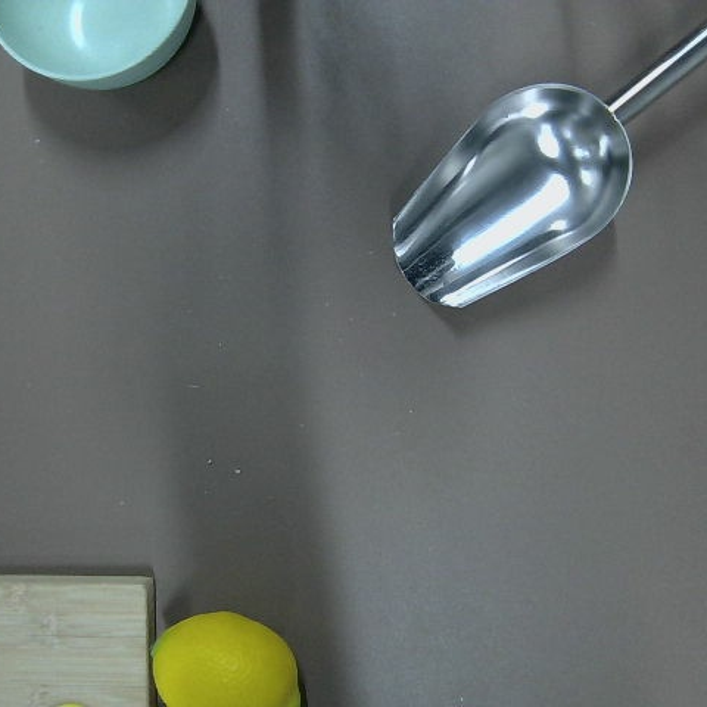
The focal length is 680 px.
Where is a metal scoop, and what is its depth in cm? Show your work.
Pixel: (532, 183)
Endpoints: (526, 87), (628, 189)
Apparent size = sqrt((628 - 526)**2 + (189 - 87)**2) = 144 px
Physical size ~ 8.4 cm
Distance from the camera = focal length * physical size / apparent size = 680 * 8.4 / 144 = 39.7 cm
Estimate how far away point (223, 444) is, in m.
0.443
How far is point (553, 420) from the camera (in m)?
0.425
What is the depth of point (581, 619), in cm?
41.8
